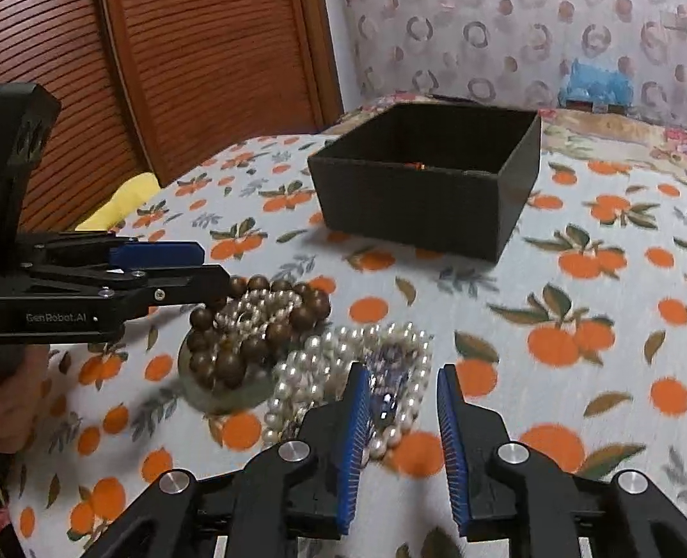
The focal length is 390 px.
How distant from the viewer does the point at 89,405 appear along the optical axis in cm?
20.4

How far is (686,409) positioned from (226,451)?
0.21 m

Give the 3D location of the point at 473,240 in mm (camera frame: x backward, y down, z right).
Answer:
(-217, -22, 74)

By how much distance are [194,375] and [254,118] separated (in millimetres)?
1131

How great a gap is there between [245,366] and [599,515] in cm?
15.6

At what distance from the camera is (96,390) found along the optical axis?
21.3 centimetres

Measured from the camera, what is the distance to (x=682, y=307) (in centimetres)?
15.5

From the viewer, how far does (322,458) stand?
8.1cm

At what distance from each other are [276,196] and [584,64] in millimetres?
1975

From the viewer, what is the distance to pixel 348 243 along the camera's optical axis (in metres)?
0.27

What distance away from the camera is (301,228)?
29.8cm

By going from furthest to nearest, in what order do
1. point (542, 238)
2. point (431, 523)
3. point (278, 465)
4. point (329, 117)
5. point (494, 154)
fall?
point (329, 117), point (494, 154), point (542, 238), point (431, 523), point (278, 465)

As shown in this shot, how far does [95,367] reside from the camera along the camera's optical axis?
0.754 ft

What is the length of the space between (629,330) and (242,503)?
18.6 centimetres

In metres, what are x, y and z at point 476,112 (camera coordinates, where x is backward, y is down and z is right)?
(-0.285, -0.135, 0.104)

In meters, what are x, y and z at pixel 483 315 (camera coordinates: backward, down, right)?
(-0.191, 0.019, 0.071)

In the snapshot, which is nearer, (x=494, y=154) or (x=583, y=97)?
(x=494, y=154)

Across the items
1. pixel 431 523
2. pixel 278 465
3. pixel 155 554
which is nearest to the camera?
pixel 155 554

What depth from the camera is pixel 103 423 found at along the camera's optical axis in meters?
0.19

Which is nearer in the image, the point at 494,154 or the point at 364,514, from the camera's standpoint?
the point at 364,514

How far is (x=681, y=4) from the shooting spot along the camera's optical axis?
3.182 feet

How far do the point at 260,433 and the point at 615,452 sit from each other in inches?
6.01
